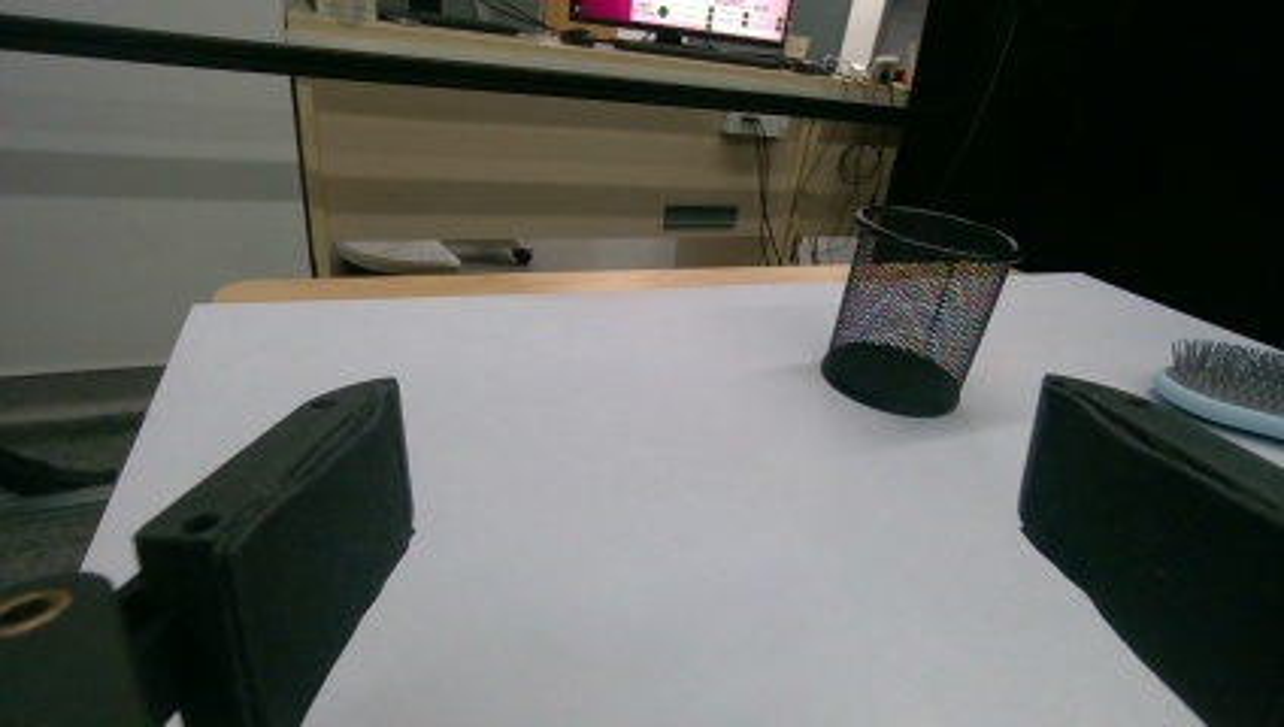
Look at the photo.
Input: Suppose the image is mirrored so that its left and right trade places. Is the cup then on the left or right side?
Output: Left.
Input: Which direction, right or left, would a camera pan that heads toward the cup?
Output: Right.
